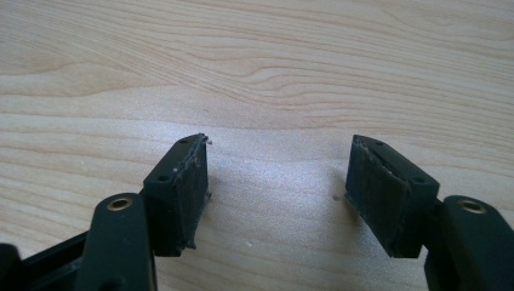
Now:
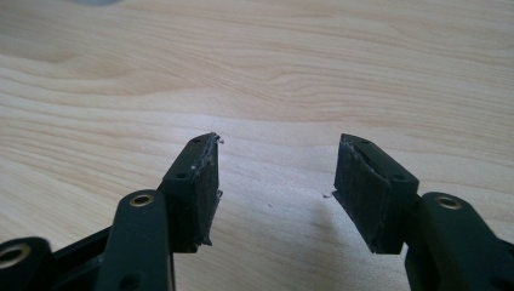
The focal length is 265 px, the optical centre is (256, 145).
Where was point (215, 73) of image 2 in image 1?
[178, 67]
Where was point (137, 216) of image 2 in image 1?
on the gripper
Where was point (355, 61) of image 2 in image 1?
[346, 53]
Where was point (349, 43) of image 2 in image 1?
[338, 31]
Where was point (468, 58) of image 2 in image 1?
[470, 51]
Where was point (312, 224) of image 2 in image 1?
[304, 265]
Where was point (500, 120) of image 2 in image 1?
[511, 124]
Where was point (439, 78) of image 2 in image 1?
[441, 73]
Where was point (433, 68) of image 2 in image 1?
[434, 62]
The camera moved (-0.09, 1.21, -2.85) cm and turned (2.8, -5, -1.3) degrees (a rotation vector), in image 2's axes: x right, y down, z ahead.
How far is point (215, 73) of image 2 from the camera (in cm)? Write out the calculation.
Match in image 1: (178, 67)
Lens distortion: small
With the camera's turn undone = (178, 67) rotated by (-2.8, 5, 1.3) degrees = (205, 81)
Shift in x = 205 − 215 = -10 px
Pixels from centre = 205 − 256 = -51 px
Depth = (focal length × move right − pixels from centre × move ahead) / shift = (265 × (-0.09) − (-51) × (-2.85)) / (-10) = (-23.85 − 145.35) / (-10) = -169.2 / (-10) = 16.9 cm
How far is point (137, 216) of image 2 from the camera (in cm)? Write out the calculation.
Match in image 1: it moves with the camera, so can't triangulate
Depth ≈ 6.1 cm
